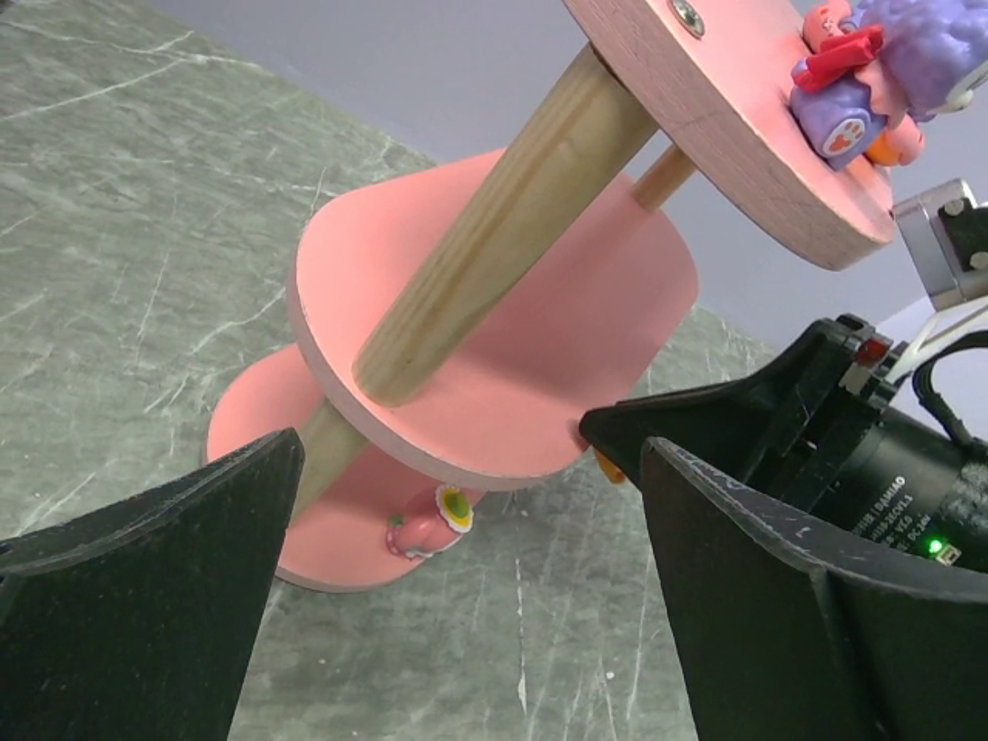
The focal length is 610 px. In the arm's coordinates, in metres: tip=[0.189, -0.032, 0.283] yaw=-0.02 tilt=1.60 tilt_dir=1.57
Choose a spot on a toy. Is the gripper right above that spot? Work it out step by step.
Toy: pixel (889, 65)
Where the gripper would land: (195, 687)
Offset right in the image ≈ 0.064 m
Offset up in the image ≈ 0.088 m
Image right, in the arm's axes = (cos(yaw), sin(yaw)) = (cos(-0.02), sin(-0.02)) = (1.000, -0.020)
Image up, in the arm's axes = (-sin(yaw), cos(yaw)) = (0.020, 1.000)
Move = offset right × image right + offset up × image up = 0.064 × (1.000, -0.020) + 0.088 × (0.020, 1.000) = (0.066, 0.087) m
New position = tip + move = (0.189, -0.032) + (0.066, 0.087) = (0.255, 0.055) m
Length of the move = √(0.066² + 0.087²) = 0.109 m
Lined up (within 0.02 m)? 0.109 ≥ 0.02, so no
